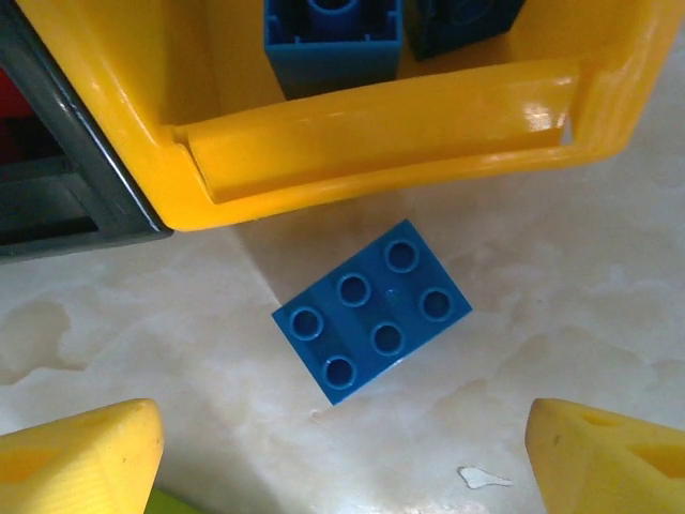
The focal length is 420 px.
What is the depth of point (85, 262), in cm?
14.5
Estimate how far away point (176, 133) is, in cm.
9.4
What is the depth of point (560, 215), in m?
0.13
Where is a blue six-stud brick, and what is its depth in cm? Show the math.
Position in the image: (371, 311)
Opposite edges: (303, 360), (440, 263)
Size in the image = sqrt((440 - 303)^2 + (360 - 263)^2) = 168 px
Physical size: about 4.7 cm
Depth = focal length * physical size / size in the image = 420 * 4.7 / 168 = 11.8 cm
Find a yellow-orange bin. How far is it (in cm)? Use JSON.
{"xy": [369, 131], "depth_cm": 9.8}
